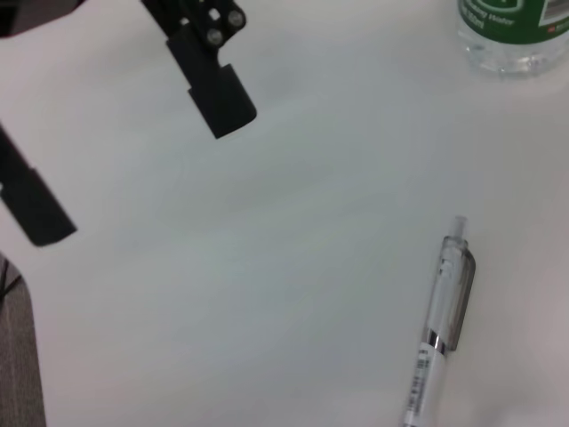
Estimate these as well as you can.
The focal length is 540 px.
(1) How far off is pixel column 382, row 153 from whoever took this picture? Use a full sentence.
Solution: From the viewpoint of this photo, pixel column 382, row 153 is 27.6 cm away.
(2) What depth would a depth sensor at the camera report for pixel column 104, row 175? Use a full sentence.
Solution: The distance between the lens and pixel column 104, row 175 is 31.0 cm.
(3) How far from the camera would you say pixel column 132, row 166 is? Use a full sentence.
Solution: The camera sees pixel column 132, row 166 at a depth of 30.8 cm.
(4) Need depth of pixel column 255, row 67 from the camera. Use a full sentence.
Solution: Pixel column 255, row 67 sits 31.6 cm from the camera.
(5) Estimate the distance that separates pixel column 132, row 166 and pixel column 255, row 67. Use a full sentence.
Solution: The straight-line distance between pixel column 132, row 166 and pixel column 255, row 67 is 9.1 cm.
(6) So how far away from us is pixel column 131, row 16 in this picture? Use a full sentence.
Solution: Relative to the camera, pixel column 131, row 16 sits at a depth of 35.4 cm.
